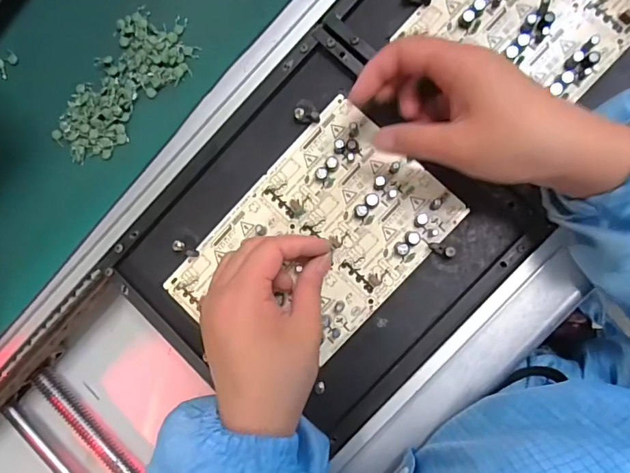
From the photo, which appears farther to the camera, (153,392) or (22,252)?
(153,392)

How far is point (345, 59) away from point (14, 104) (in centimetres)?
28.9

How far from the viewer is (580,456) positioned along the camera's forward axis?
20.1 centimetres

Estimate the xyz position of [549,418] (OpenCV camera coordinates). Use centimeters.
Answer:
(12.3, 9.6, 24.2)

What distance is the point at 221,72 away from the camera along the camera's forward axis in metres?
0.368

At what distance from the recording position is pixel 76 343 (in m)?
0.499

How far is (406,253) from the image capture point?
0.343m

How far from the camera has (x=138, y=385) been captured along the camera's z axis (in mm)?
495

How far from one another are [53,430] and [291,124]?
413mm

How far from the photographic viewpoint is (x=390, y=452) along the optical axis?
0.338m

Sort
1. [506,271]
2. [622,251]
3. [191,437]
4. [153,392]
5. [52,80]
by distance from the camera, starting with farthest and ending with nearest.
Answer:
[153,392] → [52,80] → [506,271] → [191,437] → [622,251]

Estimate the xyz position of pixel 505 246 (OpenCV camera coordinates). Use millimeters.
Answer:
(141, 7, 341)

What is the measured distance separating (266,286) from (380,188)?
0.409 feet

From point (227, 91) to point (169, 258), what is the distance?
0.142 meters

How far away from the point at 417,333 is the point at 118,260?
24.3 cm

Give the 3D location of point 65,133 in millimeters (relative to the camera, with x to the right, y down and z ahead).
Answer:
(-205, -85, 379)

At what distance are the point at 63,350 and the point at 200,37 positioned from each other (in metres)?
0.355

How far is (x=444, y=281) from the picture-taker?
348 mm

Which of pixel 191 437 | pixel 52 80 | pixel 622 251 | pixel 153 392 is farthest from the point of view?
pixel 153 392

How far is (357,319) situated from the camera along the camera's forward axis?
353 millimetres

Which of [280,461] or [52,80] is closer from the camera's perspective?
[280,461]

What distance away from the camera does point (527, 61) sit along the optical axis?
13.48 inches

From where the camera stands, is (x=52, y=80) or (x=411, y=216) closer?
(x=411, y=216)
